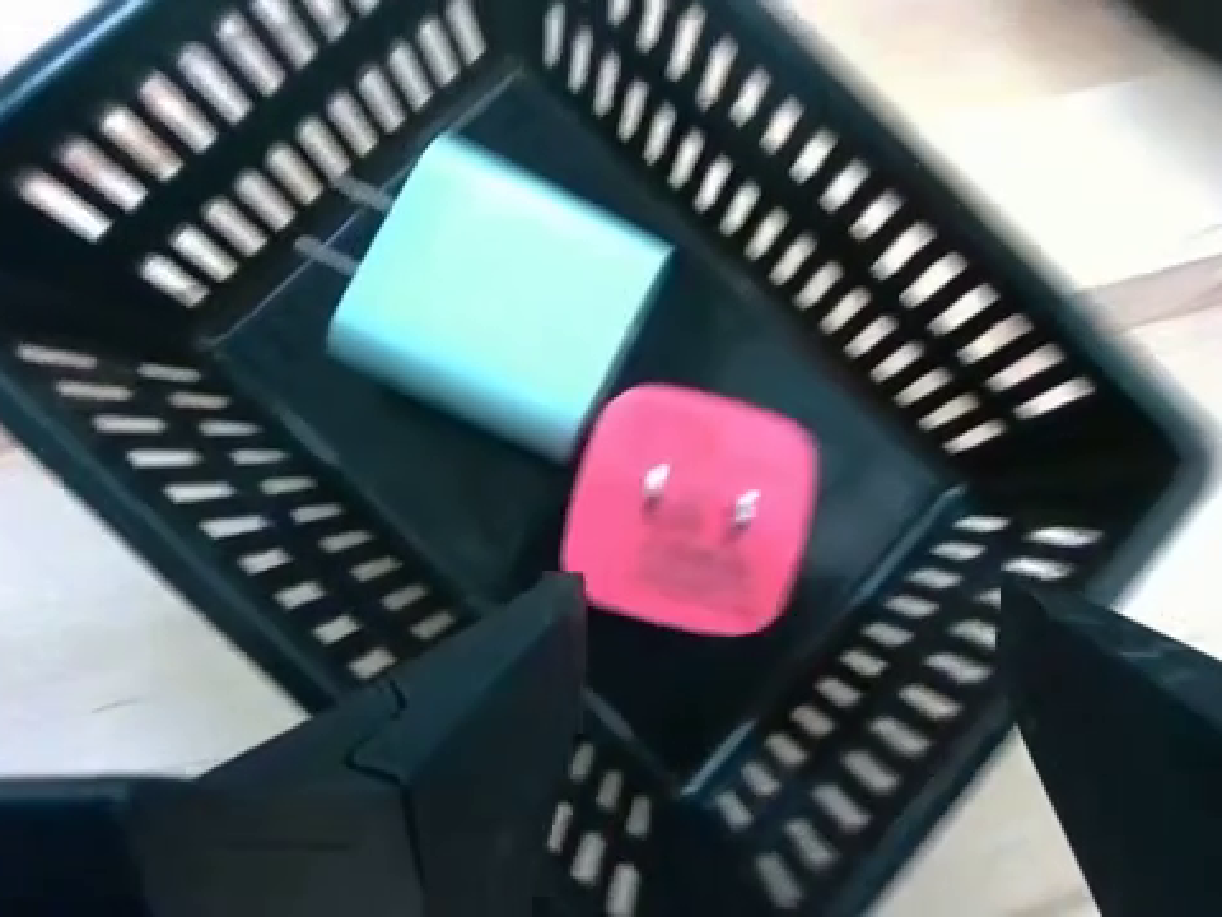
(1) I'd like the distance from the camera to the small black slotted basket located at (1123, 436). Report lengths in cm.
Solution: approx. 13cm
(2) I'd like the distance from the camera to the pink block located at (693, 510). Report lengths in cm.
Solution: approx. 13cm
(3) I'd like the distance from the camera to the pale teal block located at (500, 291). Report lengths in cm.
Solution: approx. 14cm
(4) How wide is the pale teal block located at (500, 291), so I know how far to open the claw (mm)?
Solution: approx. 48mm
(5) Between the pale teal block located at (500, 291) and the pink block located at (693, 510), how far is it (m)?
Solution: approx. 0.05m
